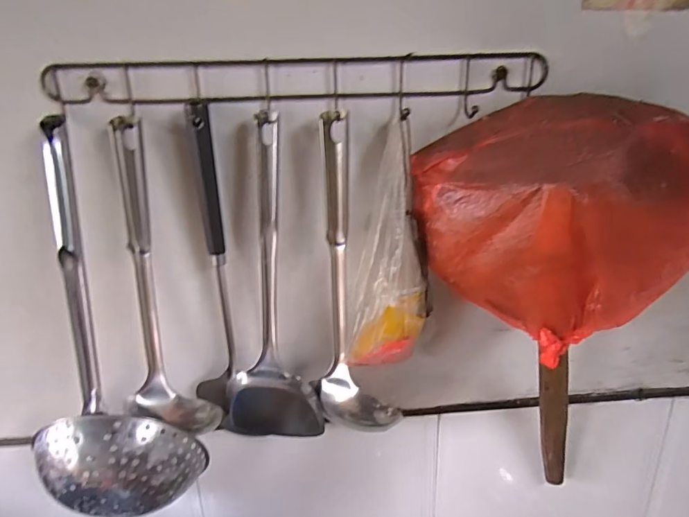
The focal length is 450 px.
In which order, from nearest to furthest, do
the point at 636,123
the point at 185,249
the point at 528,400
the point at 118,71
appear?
the point at 636,123 < the point at 118,71 < the point at 185,249 < the point at 528,400

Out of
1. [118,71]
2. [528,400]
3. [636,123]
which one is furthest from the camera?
[528,400]

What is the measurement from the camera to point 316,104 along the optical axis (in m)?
0.429

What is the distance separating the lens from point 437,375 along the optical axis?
53.3 centimetres

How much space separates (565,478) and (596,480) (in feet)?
0.135

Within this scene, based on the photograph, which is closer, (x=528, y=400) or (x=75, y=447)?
(x=75, y=447)

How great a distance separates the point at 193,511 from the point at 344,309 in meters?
0.341

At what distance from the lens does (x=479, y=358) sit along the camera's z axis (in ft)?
1.743

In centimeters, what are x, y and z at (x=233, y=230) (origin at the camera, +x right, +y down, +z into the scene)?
(-11.4, -2.9, 46.4)

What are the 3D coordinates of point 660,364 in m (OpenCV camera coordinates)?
(0.385, 0.129, 0.548)

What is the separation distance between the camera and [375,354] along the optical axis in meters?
0.449

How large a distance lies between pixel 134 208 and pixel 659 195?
17.21 inches

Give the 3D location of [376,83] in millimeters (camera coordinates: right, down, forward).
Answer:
(30, -165, 425)

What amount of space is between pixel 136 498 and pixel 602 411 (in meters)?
0.528

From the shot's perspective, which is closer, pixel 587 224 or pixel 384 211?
pixel 587 224

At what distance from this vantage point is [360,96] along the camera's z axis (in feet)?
1.409

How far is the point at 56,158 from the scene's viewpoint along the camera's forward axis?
1.280ft

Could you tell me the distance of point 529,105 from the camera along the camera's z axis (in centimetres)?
40.3

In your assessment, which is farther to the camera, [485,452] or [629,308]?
[485,452]

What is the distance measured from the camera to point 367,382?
1.751 ft

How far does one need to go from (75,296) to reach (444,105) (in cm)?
39.3

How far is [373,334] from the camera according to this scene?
1.445 feet

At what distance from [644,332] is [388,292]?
332 millimetres
